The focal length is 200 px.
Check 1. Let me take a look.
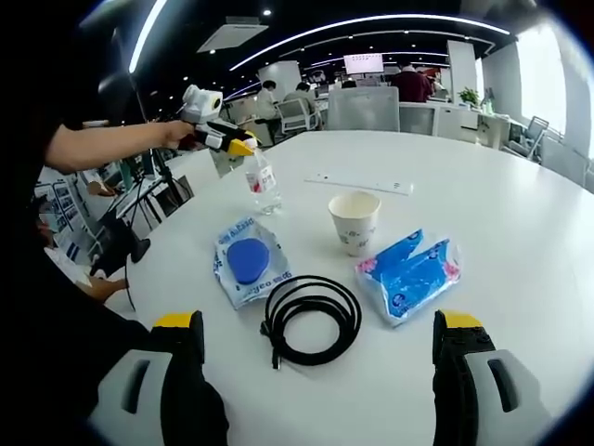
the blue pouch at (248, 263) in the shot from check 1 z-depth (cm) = 33.2
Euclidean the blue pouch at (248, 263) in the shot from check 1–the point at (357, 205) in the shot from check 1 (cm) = 20.9
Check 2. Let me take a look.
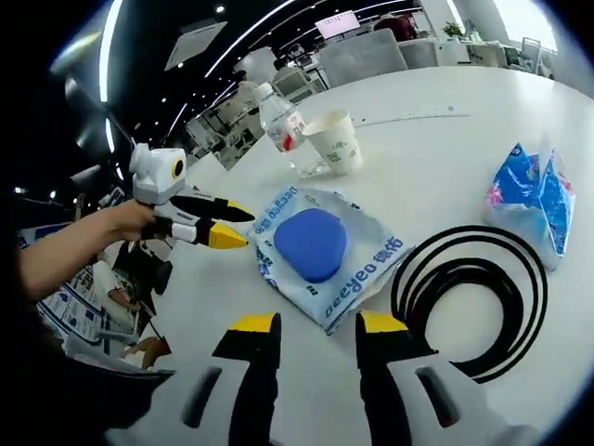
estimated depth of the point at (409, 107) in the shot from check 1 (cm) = 100.7
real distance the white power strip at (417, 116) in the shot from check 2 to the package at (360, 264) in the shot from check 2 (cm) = 33.4
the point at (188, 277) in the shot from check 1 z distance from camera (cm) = 34.7
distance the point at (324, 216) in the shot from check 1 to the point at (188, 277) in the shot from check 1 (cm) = 32.9
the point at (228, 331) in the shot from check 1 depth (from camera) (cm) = 24.5
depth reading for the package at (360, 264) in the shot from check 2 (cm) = 18.1
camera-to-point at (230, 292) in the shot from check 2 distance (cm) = 25.5
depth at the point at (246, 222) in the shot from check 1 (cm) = 42.5
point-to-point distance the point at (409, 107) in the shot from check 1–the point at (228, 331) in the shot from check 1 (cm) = 143.1
